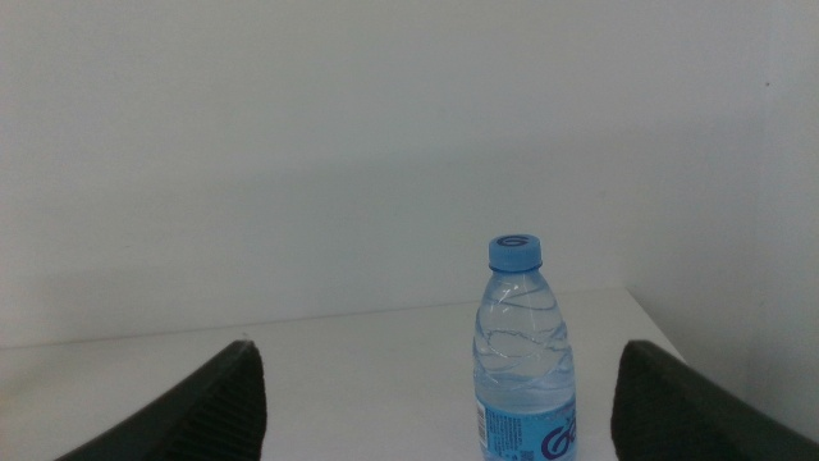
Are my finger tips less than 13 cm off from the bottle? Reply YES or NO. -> NO
